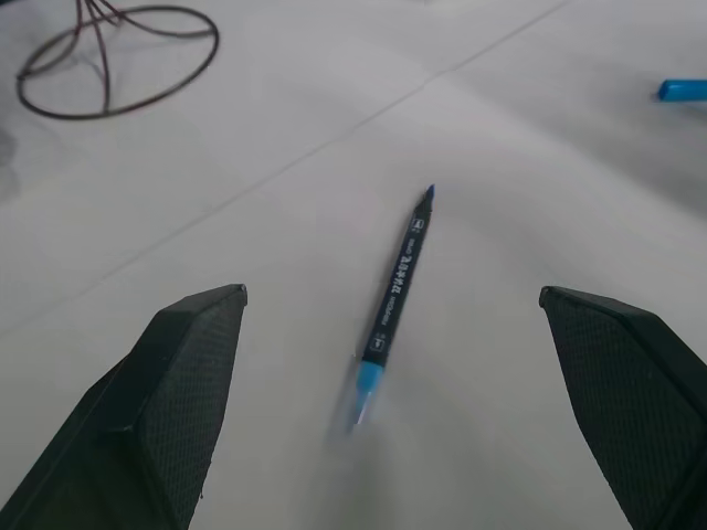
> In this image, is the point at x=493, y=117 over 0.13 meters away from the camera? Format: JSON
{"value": true}
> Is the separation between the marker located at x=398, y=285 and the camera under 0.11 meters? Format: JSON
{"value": false}
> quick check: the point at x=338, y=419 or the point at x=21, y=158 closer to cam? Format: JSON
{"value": "point at x=338, y=419"}
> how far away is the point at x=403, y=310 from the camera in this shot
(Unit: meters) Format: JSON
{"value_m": 0.195}
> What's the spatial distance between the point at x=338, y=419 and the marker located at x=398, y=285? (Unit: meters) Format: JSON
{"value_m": 0.064}
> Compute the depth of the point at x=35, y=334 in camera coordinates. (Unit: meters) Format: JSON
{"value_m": 0.211}
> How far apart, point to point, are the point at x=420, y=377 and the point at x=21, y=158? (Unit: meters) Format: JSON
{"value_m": 0.304}
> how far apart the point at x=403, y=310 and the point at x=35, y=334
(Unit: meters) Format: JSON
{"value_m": 0.179}
